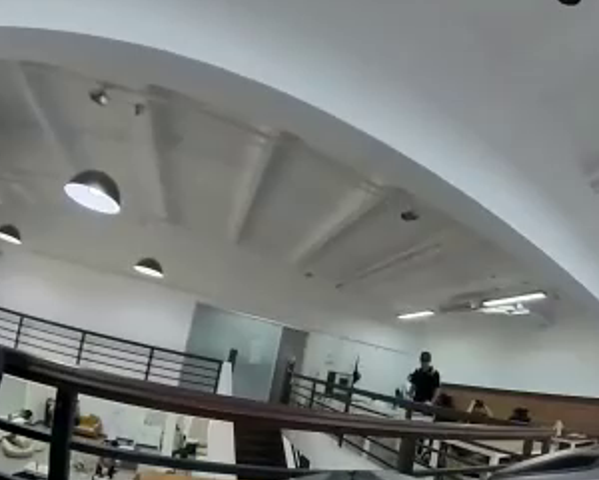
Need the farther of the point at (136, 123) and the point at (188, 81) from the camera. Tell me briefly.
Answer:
The point at (136, 123) is further.
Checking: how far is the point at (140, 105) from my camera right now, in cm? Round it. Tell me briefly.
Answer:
Approximately 304cm.
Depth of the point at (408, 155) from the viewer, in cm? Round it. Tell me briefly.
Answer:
It's roughly 114cm from the lens.
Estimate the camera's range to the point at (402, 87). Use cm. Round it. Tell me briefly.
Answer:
Around 131cm.
